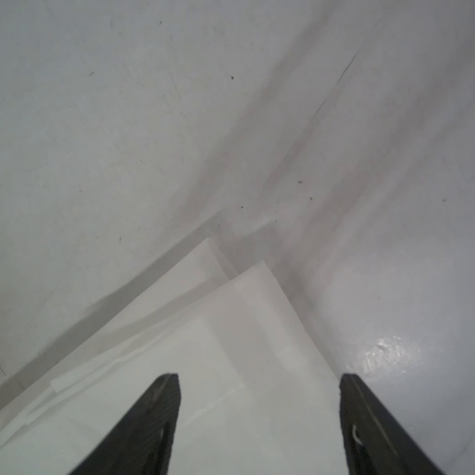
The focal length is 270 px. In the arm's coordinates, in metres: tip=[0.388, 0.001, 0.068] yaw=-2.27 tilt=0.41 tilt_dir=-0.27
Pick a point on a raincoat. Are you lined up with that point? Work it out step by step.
Raincoat: at (217, 390)
Going straight down, the gripper lands at: (280, 326)
Offset right in the picture: about -0.038 m
Offset up in the picture: about -0.041 m
Picture right, in the arm's axes = (cos(yaw), sin(yaw)) = (cos(-2.27), sin(-2.27)) = (-0.644, -0.765)
Picture up, in the arm's axes = (-sin(yaw), cos(yaw)) = (0.765, -0.644)
Move = offset right * picture right + offset up * picture up = -0.038 * (-0.644, -0.765) + (-0.041) * (0.765, -0.644) = (-0.007, 0.055) m
New position = tip + move = (0.388, 0.001) + (-0.007, 0.055) = (0.381, 0.056) m
Length of the move = sqrt((-0.007)^2 + 0.055^2) = 0.055 m
Lined up (within 0.02 m)? 0.055 >= 0.02, so no
